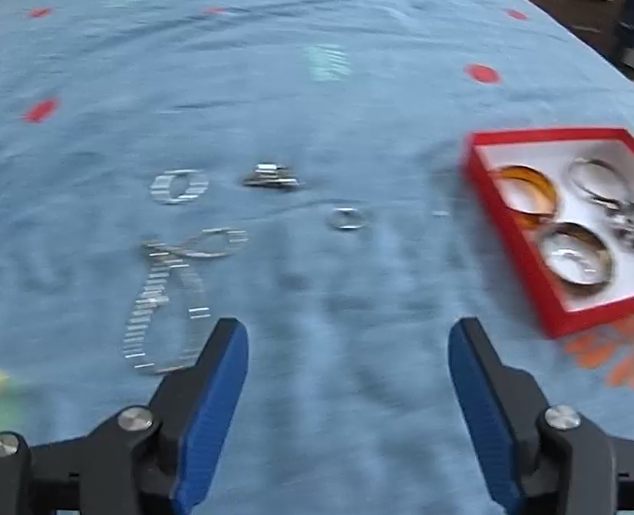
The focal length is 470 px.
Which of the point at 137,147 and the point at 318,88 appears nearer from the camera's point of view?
the point at 137,147

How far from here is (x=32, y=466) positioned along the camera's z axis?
2.72 inches

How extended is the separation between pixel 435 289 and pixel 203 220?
0.615ft

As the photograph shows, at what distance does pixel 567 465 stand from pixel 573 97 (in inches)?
23.46

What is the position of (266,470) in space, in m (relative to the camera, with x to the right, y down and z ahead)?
(-0.031, 0.127, 0.259)

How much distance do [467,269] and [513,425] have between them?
0.280 meters

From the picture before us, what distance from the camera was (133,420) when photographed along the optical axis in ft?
0.254

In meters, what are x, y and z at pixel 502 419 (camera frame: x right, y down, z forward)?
(0.033, 0.030, 0.077)

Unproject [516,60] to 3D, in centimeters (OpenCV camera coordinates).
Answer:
(28.5, -27.9, 58.9)

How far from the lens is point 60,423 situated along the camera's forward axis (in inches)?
10.36

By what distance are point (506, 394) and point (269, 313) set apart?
248mm

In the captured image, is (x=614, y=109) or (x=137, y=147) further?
(x=614, y=109)

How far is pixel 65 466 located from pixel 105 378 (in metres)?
0.239

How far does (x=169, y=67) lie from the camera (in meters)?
0.520

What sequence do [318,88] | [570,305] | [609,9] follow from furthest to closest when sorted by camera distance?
[609,9] > [318,88] > [570,305]

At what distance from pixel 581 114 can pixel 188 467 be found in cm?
58.6

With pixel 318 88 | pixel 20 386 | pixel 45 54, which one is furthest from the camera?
pixel 45 54

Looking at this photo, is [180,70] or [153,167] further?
[180,70]

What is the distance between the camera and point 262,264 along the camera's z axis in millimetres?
346

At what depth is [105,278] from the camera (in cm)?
33.2

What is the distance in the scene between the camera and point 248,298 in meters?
0.329

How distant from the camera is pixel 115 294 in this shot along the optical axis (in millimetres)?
324

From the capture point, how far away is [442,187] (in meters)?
0.402
